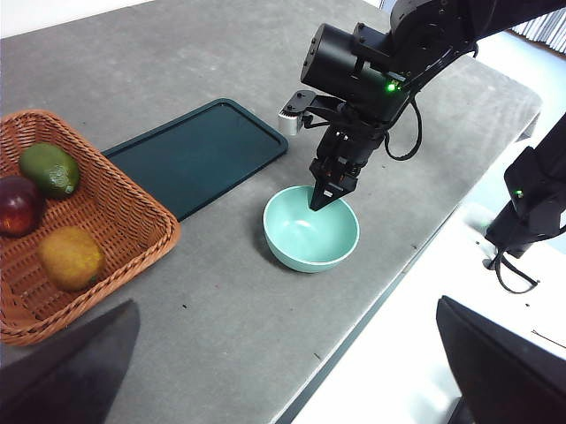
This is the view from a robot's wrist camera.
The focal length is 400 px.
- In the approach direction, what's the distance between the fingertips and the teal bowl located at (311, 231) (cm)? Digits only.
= 39.1
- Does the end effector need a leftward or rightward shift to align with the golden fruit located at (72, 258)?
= left
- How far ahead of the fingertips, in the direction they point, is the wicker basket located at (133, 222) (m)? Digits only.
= 0.339
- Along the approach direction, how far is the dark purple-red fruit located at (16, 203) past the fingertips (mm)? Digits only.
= 303
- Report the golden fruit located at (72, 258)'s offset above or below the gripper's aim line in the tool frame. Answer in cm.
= 11.6 down
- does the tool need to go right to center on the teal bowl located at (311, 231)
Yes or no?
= Yes.
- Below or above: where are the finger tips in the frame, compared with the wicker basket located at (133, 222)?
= Below.
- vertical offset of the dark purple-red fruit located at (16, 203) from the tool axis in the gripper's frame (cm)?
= 7.1 down
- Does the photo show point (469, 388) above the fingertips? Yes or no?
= No.
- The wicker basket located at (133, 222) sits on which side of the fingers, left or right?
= left
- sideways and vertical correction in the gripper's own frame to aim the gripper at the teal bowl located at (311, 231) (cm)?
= 2.8 right, then 14.2 down
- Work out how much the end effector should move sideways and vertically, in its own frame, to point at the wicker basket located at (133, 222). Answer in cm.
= 18.6 left, then 10.7 down
